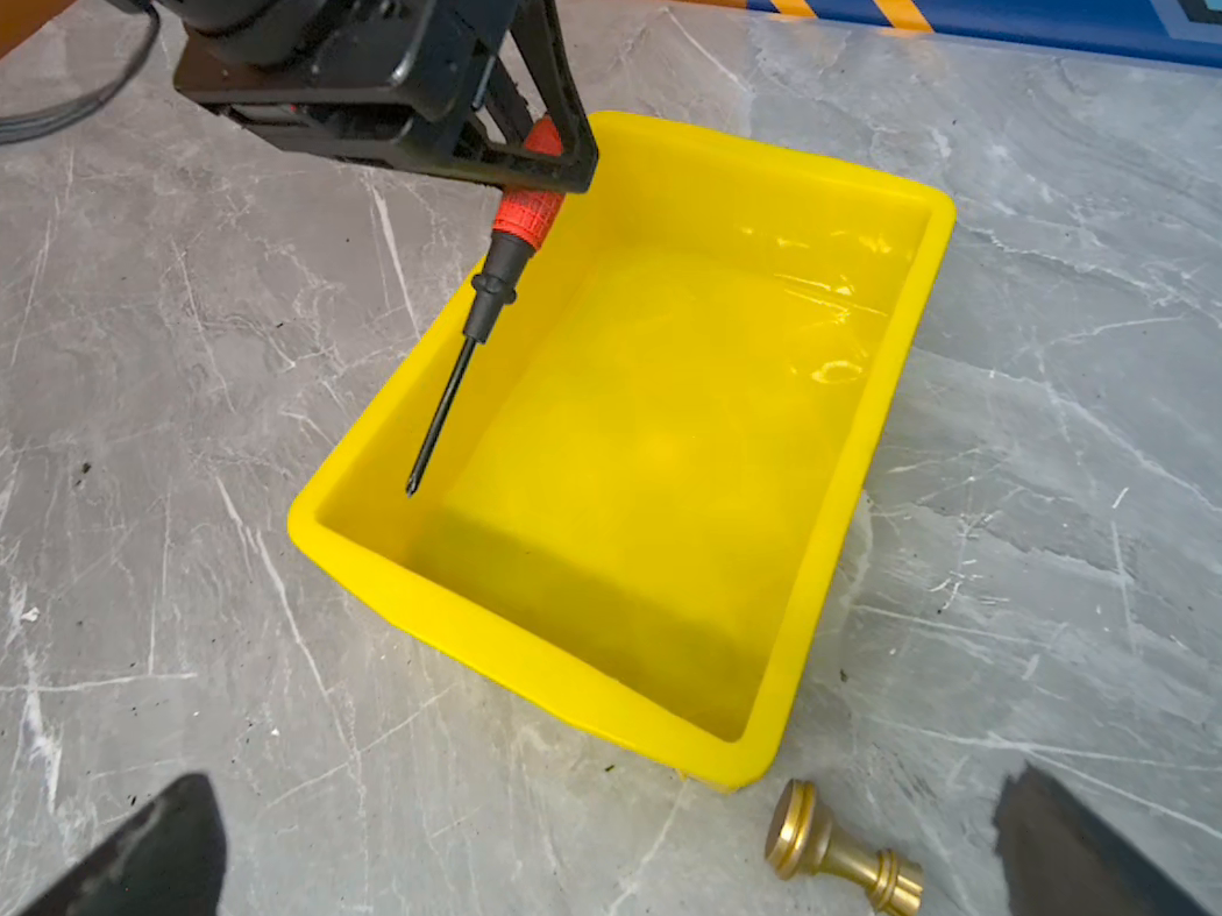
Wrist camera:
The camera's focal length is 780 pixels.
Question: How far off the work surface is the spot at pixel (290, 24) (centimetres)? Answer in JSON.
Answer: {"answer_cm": 22.5}

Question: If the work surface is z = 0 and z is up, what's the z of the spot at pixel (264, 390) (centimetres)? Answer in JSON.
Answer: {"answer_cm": 0.0}

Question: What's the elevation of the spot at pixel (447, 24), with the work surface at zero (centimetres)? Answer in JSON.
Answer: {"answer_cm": 22.4}

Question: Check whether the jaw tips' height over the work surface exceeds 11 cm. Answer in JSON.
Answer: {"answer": true}

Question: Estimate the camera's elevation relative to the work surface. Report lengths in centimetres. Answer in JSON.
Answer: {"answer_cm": 30.6}

